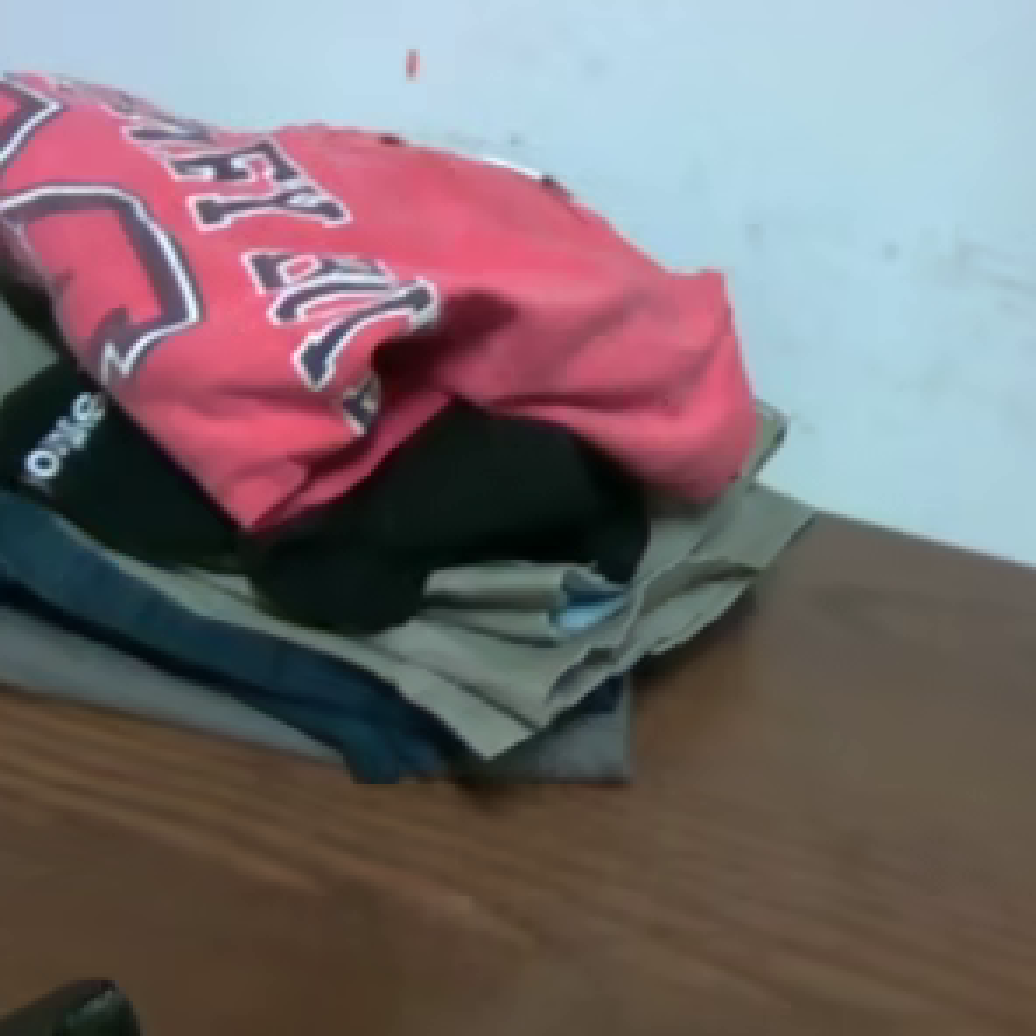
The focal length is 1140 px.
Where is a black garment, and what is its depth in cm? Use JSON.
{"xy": [495, 488], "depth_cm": 35.0}
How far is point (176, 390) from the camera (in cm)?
30.7
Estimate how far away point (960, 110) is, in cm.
52.0
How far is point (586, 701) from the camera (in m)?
0.376
